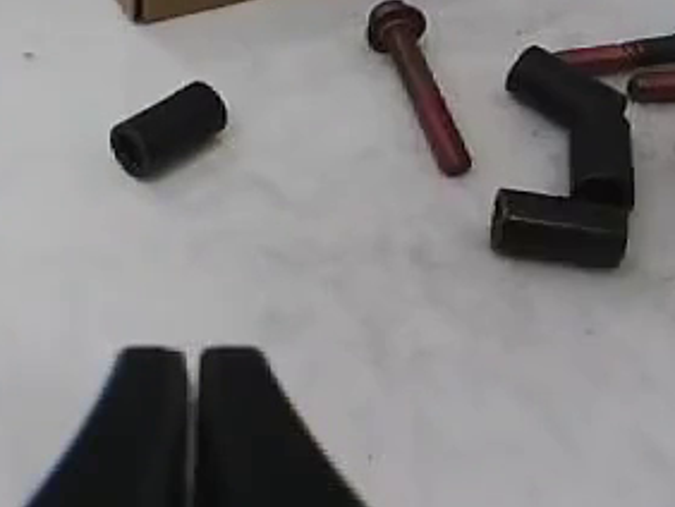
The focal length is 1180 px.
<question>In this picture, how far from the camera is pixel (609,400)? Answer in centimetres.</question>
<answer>31.6 centimetres</answer>
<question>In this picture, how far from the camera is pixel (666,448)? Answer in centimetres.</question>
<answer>30.8 centimetres</answer>
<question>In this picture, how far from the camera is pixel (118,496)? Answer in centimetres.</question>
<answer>8.7 centimetres</answer>
